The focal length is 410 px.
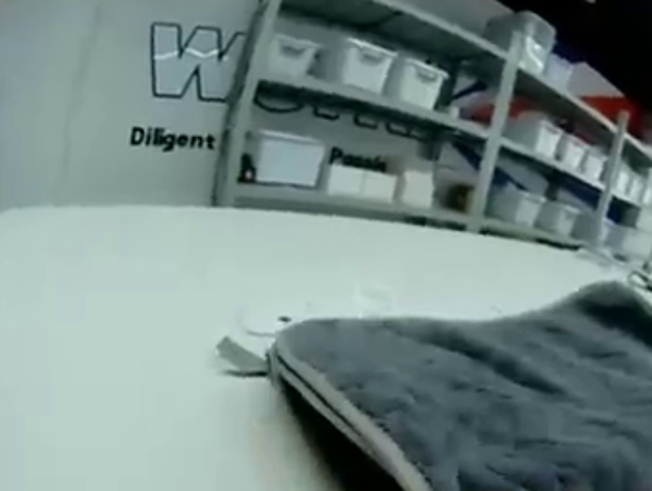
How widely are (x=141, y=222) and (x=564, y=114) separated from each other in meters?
3.529

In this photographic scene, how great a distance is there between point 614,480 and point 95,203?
8.487 feet

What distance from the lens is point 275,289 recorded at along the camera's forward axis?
1.246ft

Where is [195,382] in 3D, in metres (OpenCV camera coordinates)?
(-0.075, 0.070, 0.210)

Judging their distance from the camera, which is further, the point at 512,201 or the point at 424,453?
the point at 512,201

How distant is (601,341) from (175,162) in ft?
8.064

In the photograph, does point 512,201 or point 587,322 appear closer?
point 587,322

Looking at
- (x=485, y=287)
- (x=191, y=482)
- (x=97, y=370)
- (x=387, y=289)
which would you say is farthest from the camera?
(x=485, y=287)

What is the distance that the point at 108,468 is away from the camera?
134 millimetres

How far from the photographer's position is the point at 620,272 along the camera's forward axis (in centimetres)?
98.6

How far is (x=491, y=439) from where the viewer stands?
0.452 feet

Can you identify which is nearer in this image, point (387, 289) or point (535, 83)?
point (387, 289)

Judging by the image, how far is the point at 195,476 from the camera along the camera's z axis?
0.140 meters

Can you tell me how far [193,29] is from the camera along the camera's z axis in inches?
84.72

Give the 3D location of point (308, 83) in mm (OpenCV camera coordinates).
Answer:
(-119, -782, 1886)

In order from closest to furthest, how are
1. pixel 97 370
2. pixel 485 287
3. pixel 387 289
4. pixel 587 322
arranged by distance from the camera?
1. pixel 97 370
2. pixel 587 322
3. pixel 387 289
4. pixel 485 287

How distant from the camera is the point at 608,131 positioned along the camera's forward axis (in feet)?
9.679

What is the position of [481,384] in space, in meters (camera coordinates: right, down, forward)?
(0.076, 0.069, 0.184)

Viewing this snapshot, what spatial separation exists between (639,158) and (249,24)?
4.049m

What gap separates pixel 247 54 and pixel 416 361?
8.173ft

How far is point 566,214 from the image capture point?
299.0 centimetres

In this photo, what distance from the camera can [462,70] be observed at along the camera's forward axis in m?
2.838

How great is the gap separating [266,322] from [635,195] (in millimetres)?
4362
